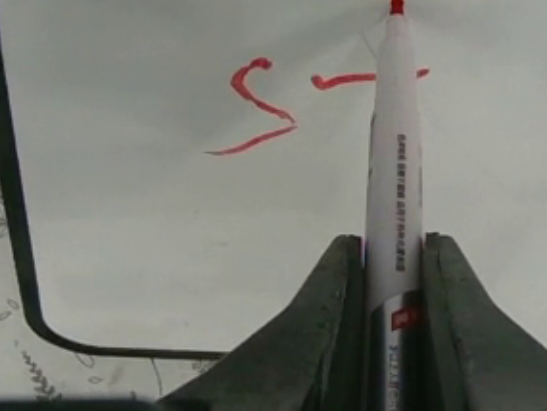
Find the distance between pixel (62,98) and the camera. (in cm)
21.1
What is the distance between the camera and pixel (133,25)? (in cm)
19.2
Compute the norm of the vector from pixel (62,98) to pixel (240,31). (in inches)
1.9
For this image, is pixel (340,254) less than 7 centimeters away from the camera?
no
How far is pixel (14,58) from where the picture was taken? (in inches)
7.9
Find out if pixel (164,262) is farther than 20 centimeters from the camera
yes
